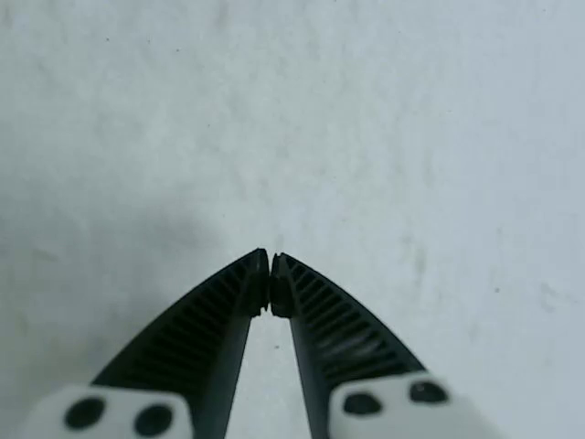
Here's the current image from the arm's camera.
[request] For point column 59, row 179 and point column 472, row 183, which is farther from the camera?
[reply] point column 472, row 183
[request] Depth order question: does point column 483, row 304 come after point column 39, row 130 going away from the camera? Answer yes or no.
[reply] yes
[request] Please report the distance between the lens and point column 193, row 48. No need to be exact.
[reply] 7 inches
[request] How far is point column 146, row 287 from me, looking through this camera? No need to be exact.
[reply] 6 inches
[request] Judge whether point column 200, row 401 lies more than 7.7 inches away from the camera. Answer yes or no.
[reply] no
